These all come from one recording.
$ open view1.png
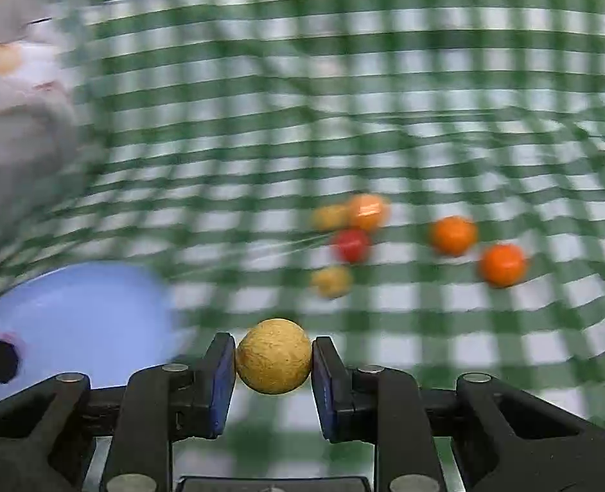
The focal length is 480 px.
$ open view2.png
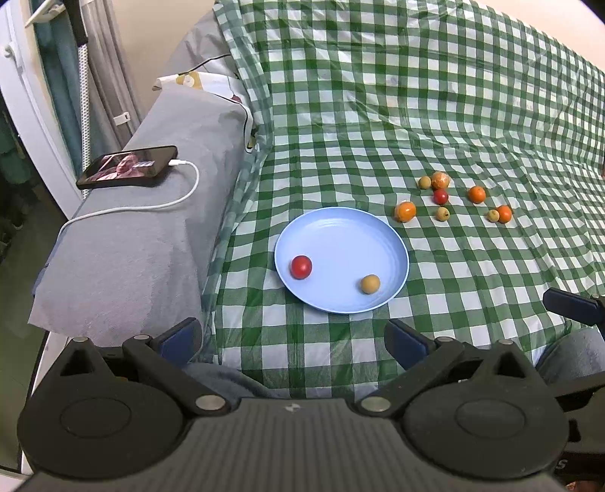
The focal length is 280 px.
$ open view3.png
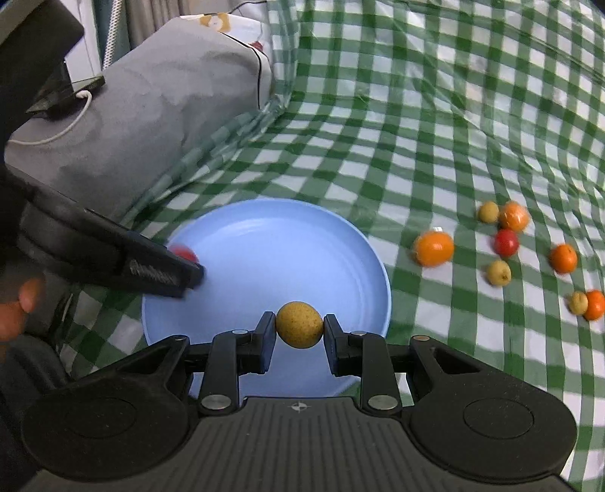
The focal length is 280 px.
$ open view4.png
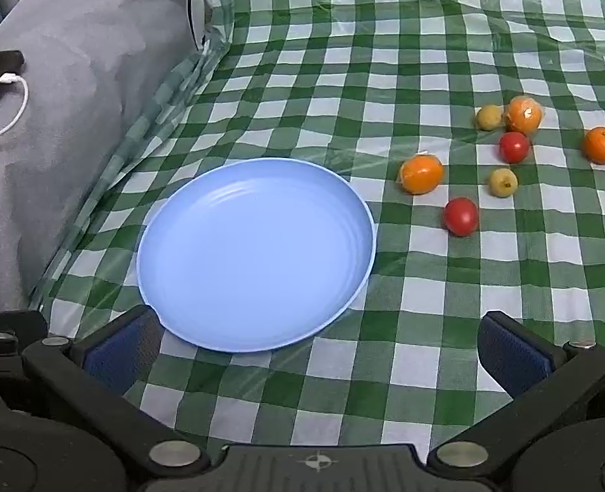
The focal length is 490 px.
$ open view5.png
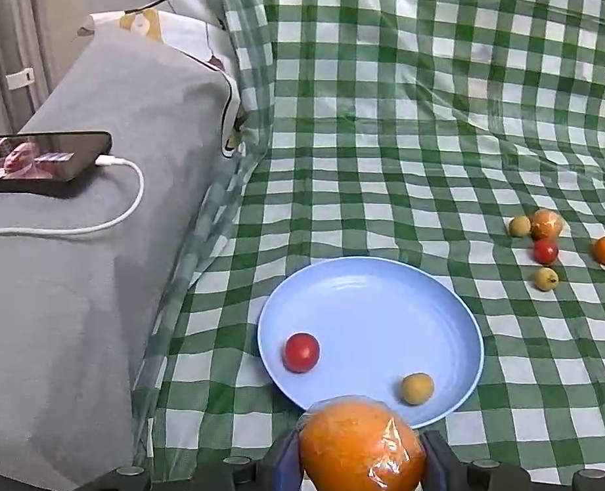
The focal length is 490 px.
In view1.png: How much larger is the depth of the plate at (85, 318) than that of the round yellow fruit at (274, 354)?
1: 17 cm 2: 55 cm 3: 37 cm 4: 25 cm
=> 4
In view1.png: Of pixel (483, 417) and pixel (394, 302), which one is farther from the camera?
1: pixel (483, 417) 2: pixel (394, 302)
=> 2
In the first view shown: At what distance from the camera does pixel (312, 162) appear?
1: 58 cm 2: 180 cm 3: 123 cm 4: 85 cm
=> 1
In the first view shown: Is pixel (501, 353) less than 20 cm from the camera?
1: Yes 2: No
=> 2
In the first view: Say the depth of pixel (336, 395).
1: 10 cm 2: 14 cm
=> 1
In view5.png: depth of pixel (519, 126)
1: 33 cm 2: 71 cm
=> 2
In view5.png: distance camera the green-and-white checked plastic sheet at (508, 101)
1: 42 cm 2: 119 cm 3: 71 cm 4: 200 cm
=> 3
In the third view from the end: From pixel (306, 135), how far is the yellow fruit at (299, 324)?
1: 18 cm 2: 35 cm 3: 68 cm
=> 2
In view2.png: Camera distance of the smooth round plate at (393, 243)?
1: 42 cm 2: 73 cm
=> 1
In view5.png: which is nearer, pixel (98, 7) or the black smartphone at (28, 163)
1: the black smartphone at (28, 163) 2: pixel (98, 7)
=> 1
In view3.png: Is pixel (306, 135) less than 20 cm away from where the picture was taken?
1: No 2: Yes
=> 1
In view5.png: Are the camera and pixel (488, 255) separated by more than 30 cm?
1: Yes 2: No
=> 1
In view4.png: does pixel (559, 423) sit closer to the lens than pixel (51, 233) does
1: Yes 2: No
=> 1
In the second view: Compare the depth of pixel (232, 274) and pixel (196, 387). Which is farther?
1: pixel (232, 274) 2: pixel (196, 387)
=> 1
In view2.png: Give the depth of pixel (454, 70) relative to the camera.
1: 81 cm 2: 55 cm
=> 2
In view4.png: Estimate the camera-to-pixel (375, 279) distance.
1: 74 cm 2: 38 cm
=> 2
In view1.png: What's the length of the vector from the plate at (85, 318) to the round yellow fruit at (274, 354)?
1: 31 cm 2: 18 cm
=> 1
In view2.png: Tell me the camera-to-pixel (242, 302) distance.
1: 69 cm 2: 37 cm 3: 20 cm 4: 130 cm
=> 2
